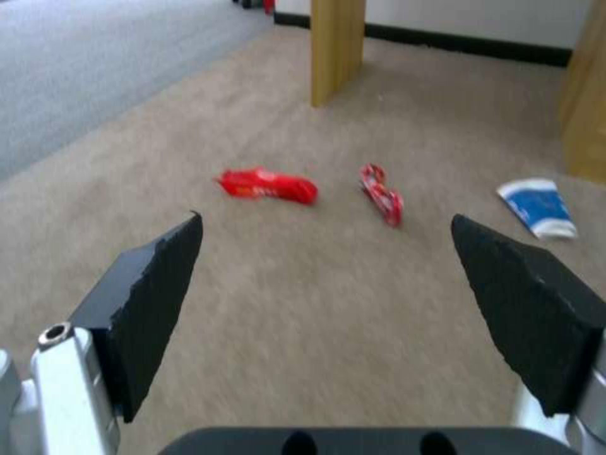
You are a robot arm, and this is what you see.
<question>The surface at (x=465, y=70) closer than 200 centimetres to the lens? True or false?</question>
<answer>true</answer>
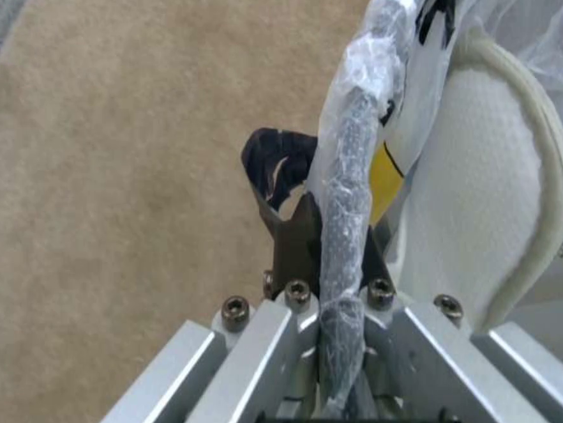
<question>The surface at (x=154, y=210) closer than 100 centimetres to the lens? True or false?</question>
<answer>true</answer>
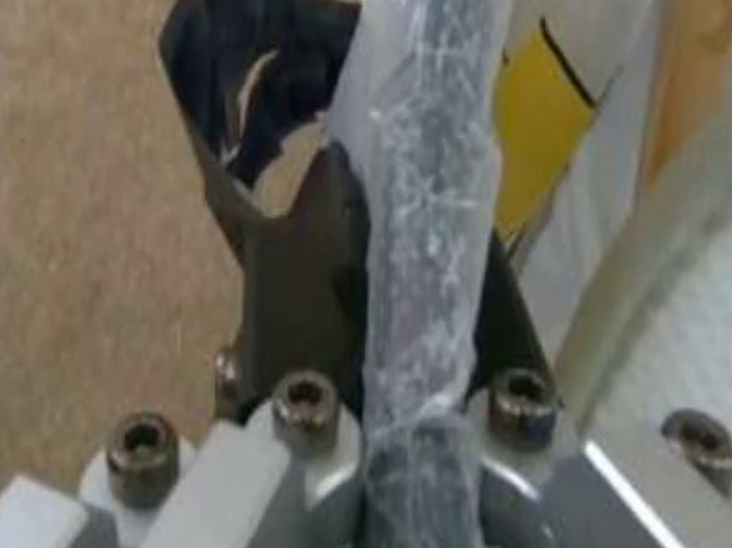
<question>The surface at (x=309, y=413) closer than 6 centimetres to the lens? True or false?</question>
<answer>false</answer>
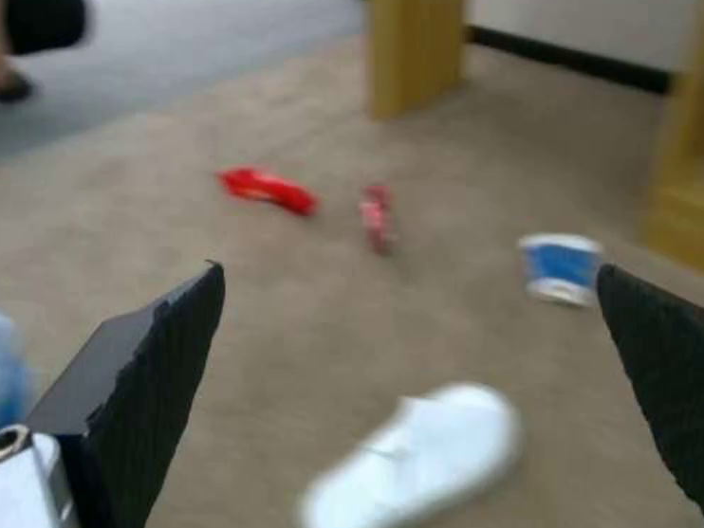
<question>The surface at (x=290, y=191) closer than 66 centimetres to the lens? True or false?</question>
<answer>false</answer>
